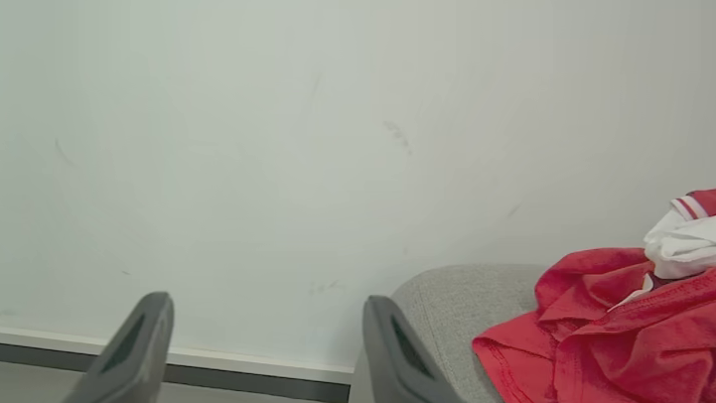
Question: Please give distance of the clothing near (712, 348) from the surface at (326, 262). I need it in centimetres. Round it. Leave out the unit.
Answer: 45

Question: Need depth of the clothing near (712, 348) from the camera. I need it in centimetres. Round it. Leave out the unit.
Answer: 30

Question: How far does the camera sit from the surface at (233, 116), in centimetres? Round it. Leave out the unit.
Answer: 60

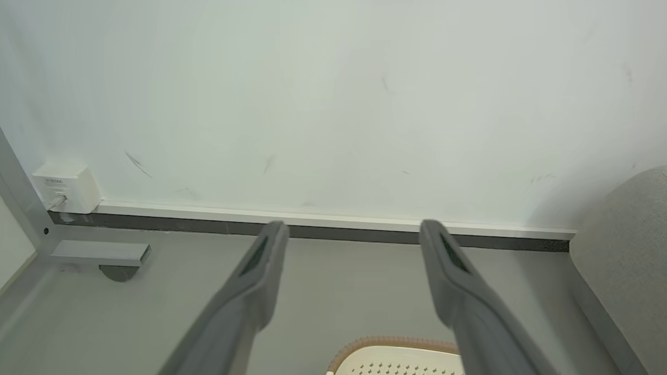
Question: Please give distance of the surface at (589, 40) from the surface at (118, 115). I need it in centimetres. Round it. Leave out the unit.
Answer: 84

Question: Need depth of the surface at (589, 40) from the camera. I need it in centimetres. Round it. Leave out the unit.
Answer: 53

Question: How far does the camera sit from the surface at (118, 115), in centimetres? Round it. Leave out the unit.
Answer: 62

